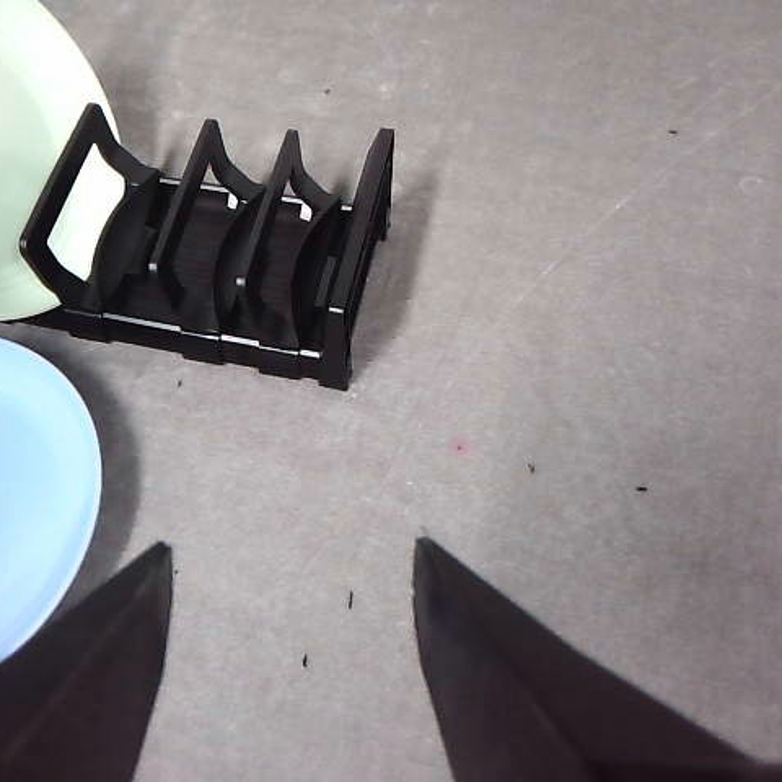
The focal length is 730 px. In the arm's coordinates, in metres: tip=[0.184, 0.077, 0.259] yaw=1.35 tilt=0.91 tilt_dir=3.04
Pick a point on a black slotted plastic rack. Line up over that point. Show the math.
Black slotted plastic rack: at (227, 237)
Going straight down, the gripper lands at: (365, 727)
Gap right in the image: about -0.066 m
Gap up in the image: about 0.254 m
Image right, in the arm's axes = (cos(yaw), sin(yaw)) = (cos(1.35), sin(1.35)) = (0.219, 0.976)
Image up, in the arm's axes = (-sin(yaw), cos(yaw)) = (-0.976, 0.219)
Move = gap right * image right + gap up * image up = -0.066 * (0.219, 0.976) + 0.254 * (-0.976, 0.219) = (-0.262, -0.009) m
Target = tip + move = (0.184, 0.077) + (-0.262, -0.009) = (-0.078, 0.068) m
Distance to move = sqrt((-0.262)^2 + (-0.009)^2) = 0.262 m
Lined up before the move (within 0.02 m)? 0.262 >= 0.02, so no
